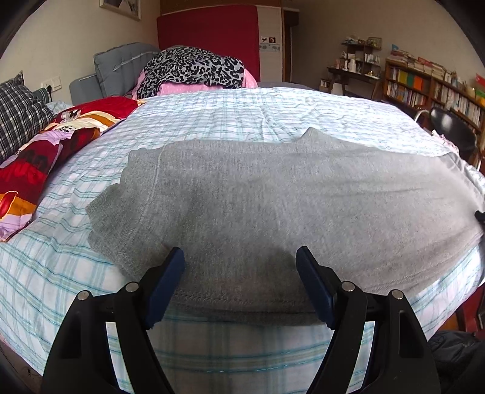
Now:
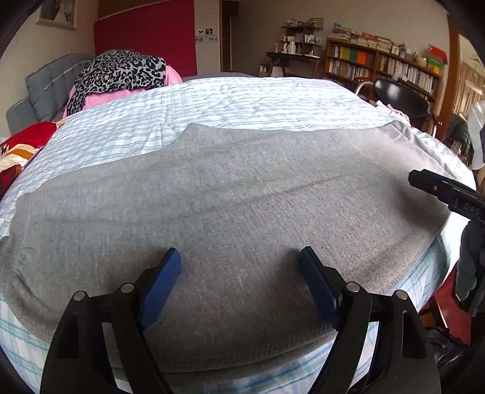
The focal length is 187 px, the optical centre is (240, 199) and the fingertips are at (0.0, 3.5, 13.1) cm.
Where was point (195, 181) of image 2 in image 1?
[336, 173]
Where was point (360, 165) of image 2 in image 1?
[431, 183]
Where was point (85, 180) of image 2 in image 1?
[228, 151]
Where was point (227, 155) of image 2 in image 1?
[353, 159]
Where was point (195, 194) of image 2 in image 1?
[339, 182]
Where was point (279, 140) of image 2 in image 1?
[381, 155]
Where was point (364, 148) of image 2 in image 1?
[431, 172]
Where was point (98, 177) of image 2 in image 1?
[241, 152]
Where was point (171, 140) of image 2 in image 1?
[287, 137]
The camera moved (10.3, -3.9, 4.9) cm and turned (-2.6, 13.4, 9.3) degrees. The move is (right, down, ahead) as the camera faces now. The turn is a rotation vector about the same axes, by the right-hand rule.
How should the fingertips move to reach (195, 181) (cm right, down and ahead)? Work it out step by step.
In image 1: (336, 173)
Lens distortion: too large to triangulate
Depth ≈ 17.3 cm
Right of the camera = (x - centre x) · depth / focal length = (195 - 240) · 17.3 / 187 = -4.2 cm
Down from the camera = (y - centre y) · depth / focal length = (181 - 199) · 17.3 / 187 = -1.7 cm
From the fingertips = (right, down, depth) - fingertips = (-4.2, -1.7, 17.3) - (0.0, 3.5, 13.1) = (-4.2, -5.2, 4.2) cm
Is that point where the fingertips would close? no
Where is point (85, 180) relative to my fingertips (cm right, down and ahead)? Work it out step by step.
In image 1: (228, 151)
Lens distortion: too large to triangulate
Depth ≈ 17.2 cm
Right of the camera ≈ -19.3 cm
Down from the camera ≈ -2.4 cm
From the fingertips = (right, down, depth) - fingertips = (-19.3, -2.4, 17.2) - (0.0, 3.5, 13.1) = (-19.3, -5.9, 4.1) cm
Is that point where the fingertips would close? no
